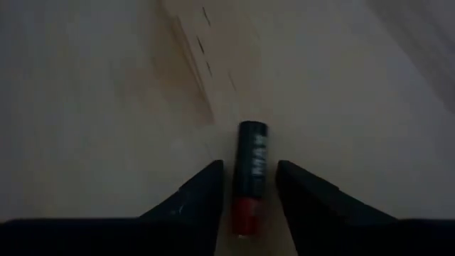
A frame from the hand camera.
### How far does the black-and-red battery seen at <249, 182> sit from the gripper fingertips in millimetres?
12 millimetres.

